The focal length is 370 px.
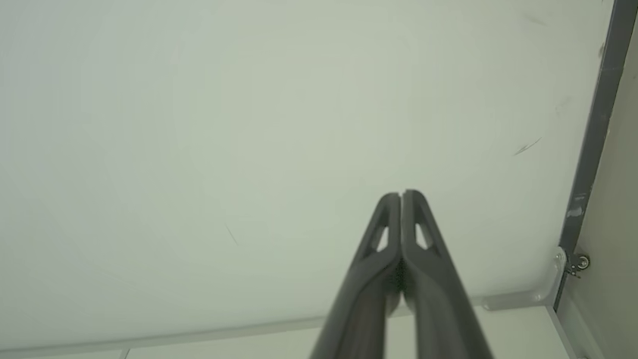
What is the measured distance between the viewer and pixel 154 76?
2.246 ft

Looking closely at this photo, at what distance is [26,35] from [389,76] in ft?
1.912

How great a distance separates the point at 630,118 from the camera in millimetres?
597

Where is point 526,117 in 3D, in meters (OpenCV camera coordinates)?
(0.402, -0.123, 0.676)

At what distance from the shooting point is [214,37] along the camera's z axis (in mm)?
639

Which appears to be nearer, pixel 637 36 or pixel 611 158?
pixel 637 36

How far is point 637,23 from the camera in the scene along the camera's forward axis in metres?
0.550

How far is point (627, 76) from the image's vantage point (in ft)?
1.943

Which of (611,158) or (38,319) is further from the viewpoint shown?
(38,319)

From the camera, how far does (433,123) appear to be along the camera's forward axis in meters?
0.700

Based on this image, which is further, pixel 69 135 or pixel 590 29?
pixel 69 135

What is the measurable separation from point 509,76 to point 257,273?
2.392 ft

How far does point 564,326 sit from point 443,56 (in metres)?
0.771

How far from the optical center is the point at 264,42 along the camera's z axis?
2.089 feet

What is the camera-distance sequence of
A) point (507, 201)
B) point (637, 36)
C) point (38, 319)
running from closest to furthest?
1. point (637, 36)
2. point (507, 201)
3. point (38, 319)

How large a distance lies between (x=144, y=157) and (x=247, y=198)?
206mm

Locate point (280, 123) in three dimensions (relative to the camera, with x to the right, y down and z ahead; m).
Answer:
(-0.068, -0.104, 0.723)

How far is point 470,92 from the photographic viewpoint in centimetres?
65.9

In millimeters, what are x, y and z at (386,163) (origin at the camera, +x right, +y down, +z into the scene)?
(139, -34, 759)

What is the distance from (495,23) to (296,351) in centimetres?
88.7

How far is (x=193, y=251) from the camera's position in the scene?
0.932 meters

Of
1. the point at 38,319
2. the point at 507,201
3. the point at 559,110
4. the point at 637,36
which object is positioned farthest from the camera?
the point at 38,319

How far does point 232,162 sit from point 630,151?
762 mm
